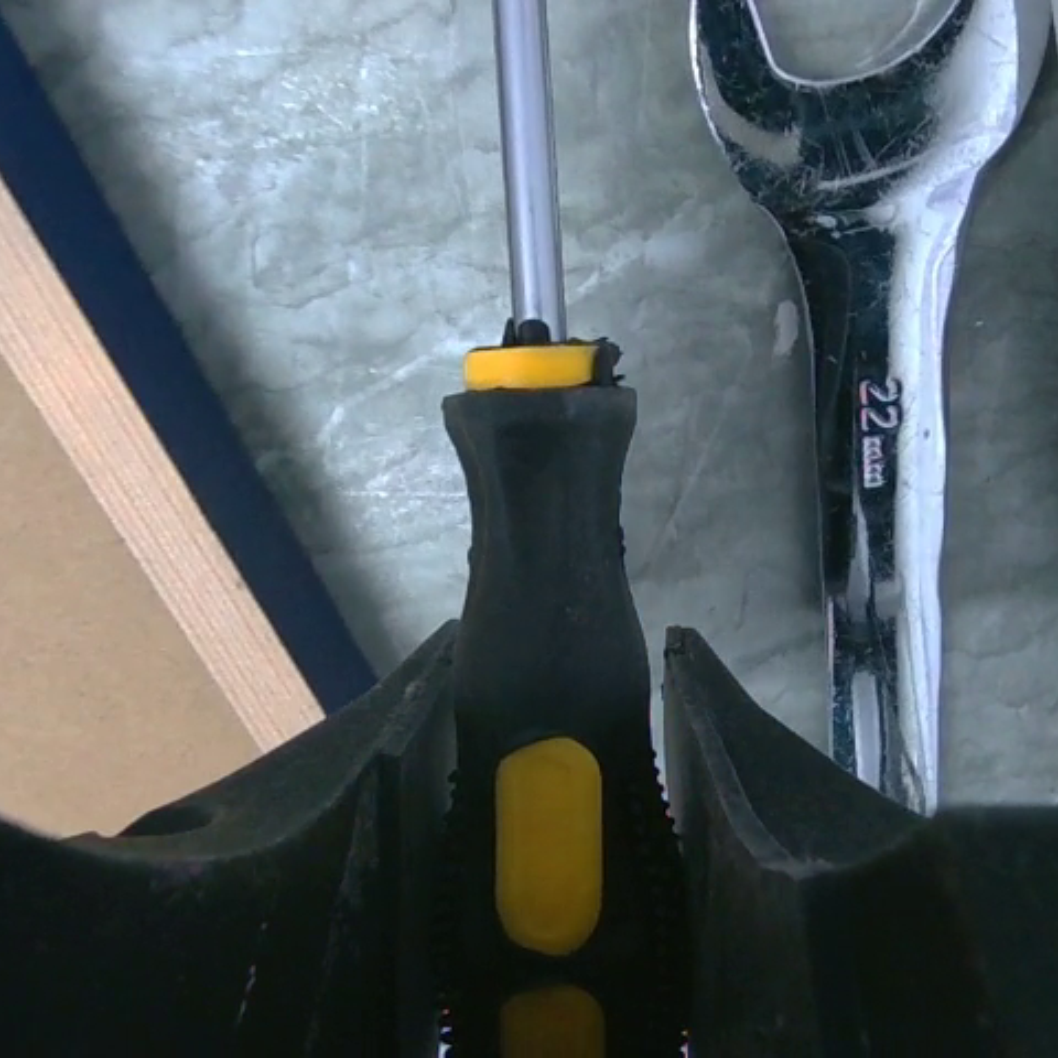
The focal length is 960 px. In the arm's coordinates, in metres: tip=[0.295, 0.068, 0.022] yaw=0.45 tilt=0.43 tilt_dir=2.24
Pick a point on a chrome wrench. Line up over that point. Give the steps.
Chrome wrench: pixel (860, 153)
Going straight down, the gripper lands at: (571, 644)
Error right in the image: about 0.038 m
Error up in the image: about 0.072 m
Image right, in the arm's axes = (cos(yaw), sin(yaw)) = (cos(0.45), sin(0.45)) = (0.900, 0.435)
Image up, in the arm's axes = (-sin(yaw), cos(yaw)) = (-0.435, 0.900)
Move = error right * image right + error up * image up = 0.038 * (0.900, 0.435) + 0.072 * (-0.435, 0.900) = (0.003, 0.081) m
Target = tip + move = (0.295, 0.068) + (0.003, 0.081) = (0.298, 0.149) m
Distance to move = sqrt(0.003^2 + 0.081^2) = 0.081 m
Lined up before the move (within 0.02 m)? 0.081 >= 0.02, so no
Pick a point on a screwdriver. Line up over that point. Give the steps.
Screwdriver: pixel (560, 902)
Going straight down, the gripper lands at: (571, 644)
Error right in the image: about 0.007 m
Error up in the image: about 0.000 m
Image right, in the arm's axes = (cos(yaw), sin(yaw)) = (cos(0.45), sin(0.45)) = (0.900, 0.435)
Image up, in the arm's axes = (-sin(yaw), cos(yaw)) = (-0.435, 0.900)
Move = error right * image right + error up * image up = 0.007 * (0.900, 0.435) + 0.000 * (-0.435, 0.900) = (0.006, 0.003) m
Target = tip + move = (0.295, 0.068) + (0.006, 0.003) = (0.301, 0.071) m
Distance to move = sqrt(0.006^2 + 0.003^2) = 0.007 m
Lined up before the move (within 0.02 m)? 0.007 < 0.02, so yes
